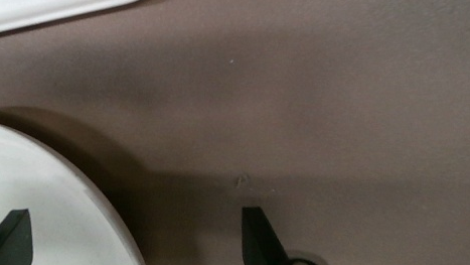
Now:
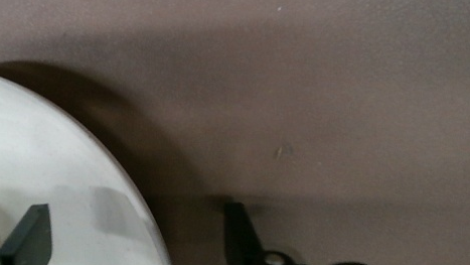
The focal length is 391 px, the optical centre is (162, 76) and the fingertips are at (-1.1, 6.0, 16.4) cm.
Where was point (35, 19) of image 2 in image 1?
[30, 71]
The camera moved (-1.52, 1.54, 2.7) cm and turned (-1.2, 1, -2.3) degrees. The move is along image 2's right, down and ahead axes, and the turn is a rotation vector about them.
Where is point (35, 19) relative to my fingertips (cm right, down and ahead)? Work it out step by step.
Same point in image 1: (30, 71)
Lens distortion: small
Corrected for the turn = (30, 71) rotated by (1.2, -1, 2.3) degrees = (23, 57)
Disparity in y = 57 - 19 = 38 px
Pixels from centre = 57 - 76 = -19 px
Depth = (focal length * move down - pixels from centre * move ahead) / disparity = (391 * 1.54 - (-19) * 2.7) / 38 = (602.14 - (-51.3)) / 38 = 653.44 / 38 = 17.2 cm
Right of the camera = (x - centre x) * depth / focal length = (35 - 162) * 17.2 / 391 = -5.6 cm
Down from the camera = (y - centre y) * depth / focal length = (19 - 76) * 17.2 / 391 = -2.5 cm
From the fingertips = (right, down, depth) - fingertips = (-5.6, -2.5, 17.2) - (-1.1, 6.0, 16.4) = (-4.5, -8.5, 0.8) cm
Between the fingers? no
